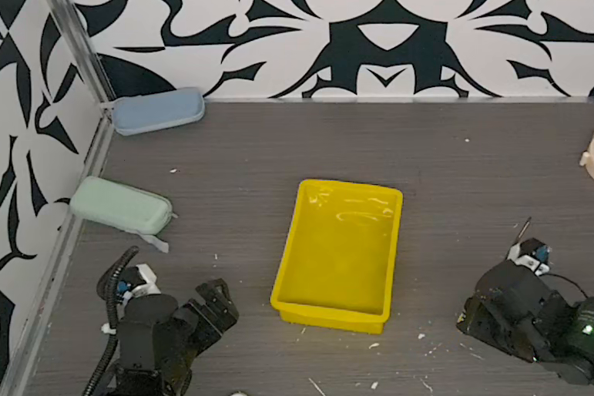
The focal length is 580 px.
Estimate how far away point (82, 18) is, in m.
1.118
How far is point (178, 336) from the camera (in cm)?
65.6
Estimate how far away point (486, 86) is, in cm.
126.7
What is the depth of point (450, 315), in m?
0.939
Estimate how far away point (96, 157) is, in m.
1.216
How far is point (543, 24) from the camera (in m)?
1.146
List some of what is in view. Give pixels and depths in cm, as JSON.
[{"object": "yellow plastic bin", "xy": [337, 266], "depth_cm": 97.3}, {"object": "green glasses case", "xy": [103, 200], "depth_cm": 104.1}]
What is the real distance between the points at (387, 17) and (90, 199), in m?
0.640
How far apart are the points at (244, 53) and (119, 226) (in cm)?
41.8
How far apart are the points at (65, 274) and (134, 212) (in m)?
0.160
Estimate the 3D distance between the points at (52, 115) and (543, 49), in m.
0.959
